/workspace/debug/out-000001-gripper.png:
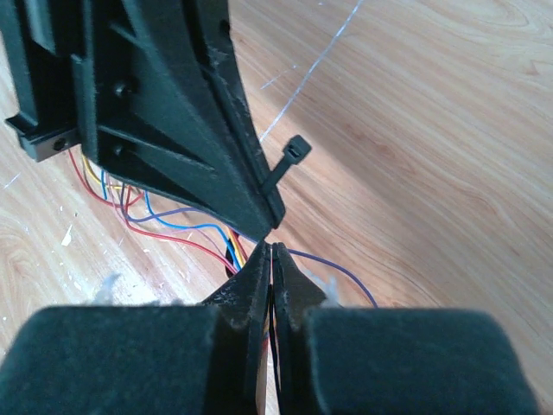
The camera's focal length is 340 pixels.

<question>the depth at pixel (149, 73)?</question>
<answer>roughly 11.7 centimetres</answer>
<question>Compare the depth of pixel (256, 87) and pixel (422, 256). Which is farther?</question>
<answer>pixel (256, 87)</answer>
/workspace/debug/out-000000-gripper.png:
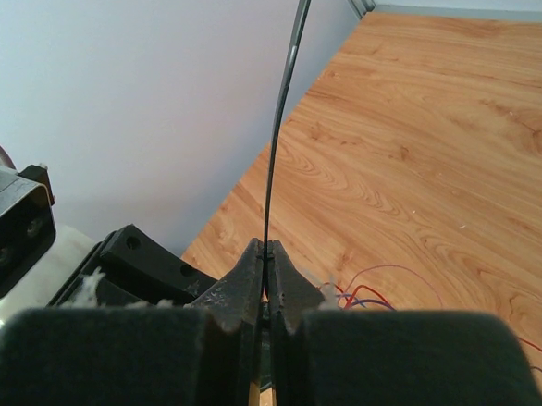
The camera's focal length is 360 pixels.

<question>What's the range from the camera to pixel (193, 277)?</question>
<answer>roughly 19.2 centimetres</answer>
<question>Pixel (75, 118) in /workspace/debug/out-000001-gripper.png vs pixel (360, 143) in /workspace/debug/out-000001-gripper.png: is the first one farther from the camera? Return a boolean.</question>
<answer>false</answer>
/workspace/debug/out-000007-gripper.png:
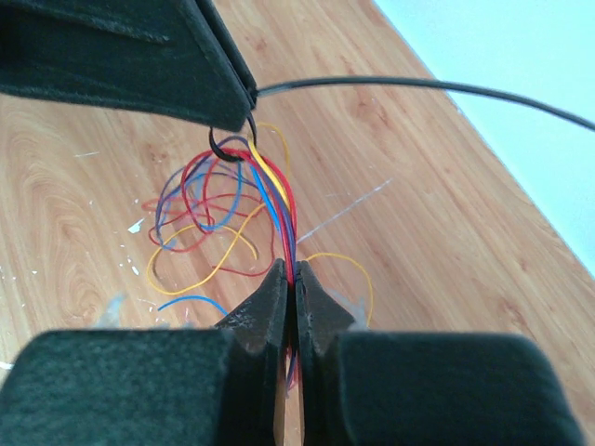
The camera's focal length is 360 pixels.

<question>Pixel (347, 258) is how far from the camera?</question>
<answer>roughly 38.3 centimetres</answer>
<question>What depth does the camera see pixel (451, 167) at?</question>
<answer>roughly 48.4 centimetres</answer>
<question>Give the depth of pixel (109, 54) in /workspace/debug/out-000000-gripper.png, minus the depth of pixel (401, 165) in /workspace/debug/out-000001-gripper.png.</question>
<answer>36.8 centimetres</answer>
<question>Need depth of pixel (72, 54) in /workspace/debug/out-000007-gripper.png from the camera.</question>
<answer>roughly 10.0 centimetres</answer>
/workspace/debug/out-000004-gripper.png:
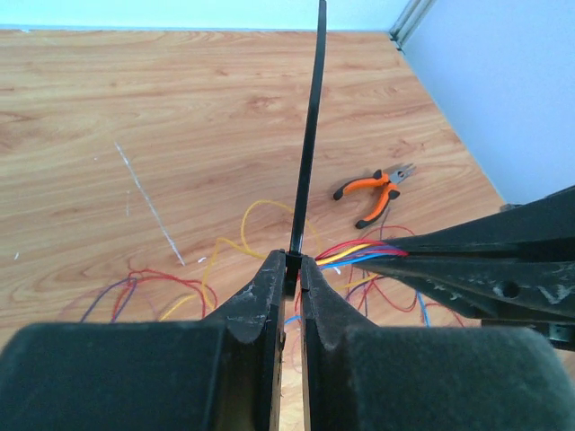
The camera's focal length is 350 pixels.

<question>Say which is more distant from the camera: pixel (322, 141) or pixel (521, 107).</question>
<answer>pixel (521, 107)</answer>
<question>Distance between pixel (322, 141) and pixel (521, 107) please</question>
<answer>roughly 37.9 centimetres</answer>
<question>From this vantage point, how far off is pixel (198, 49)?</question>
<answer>roughly 51.5 centimetres</answer>
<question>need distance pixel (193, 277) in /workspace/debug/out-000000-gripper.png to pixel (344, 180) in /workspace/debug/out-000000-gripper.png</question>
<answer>roughly 42.4 centimetres</answer>
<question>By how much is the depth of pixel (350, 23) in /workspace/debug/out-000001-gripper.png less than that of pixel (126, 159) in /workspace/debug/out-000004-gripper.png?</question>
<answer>15.6 centimetres</answer>
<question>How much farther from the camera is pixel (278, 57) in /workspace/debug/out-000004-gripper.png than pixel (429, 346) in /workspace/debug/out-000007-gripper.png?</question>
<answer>53.8 centimetres</answer>
